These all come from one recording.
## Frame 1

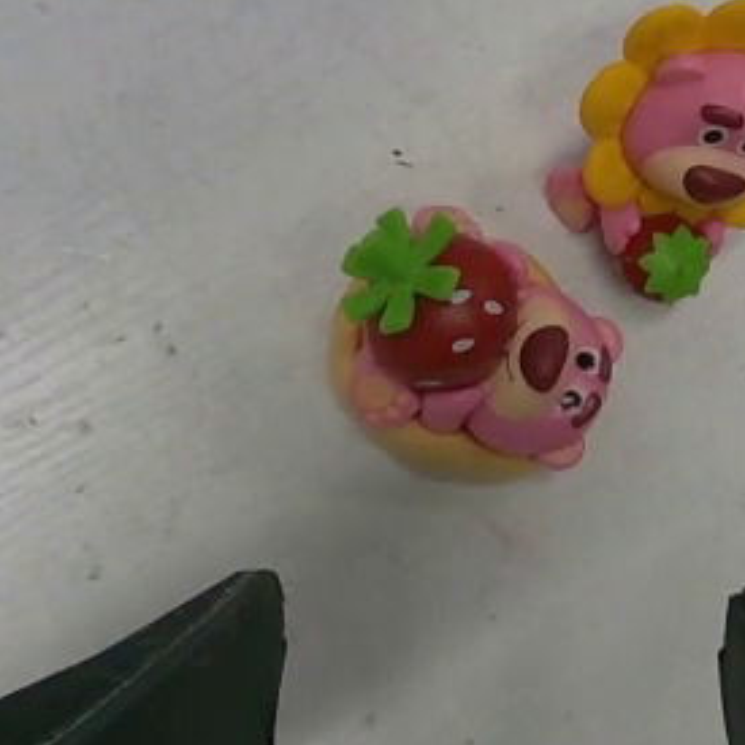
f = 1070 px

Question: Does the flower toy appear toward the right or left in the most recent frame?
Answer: Right

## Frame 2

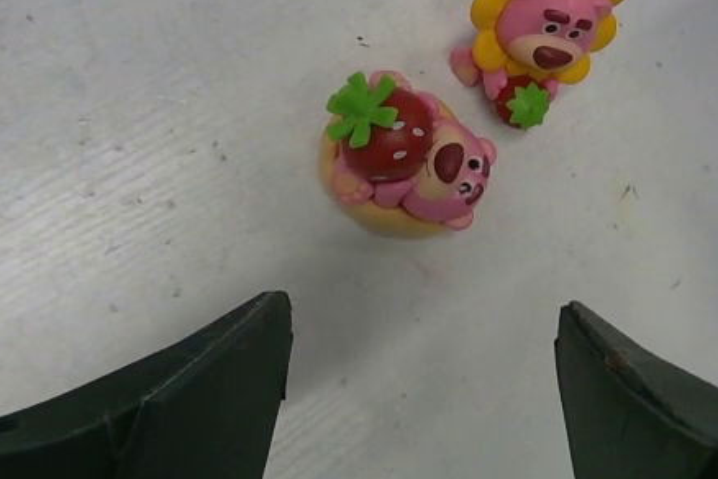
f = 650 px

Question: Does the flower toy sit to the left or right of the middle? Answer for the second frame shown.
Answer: Right

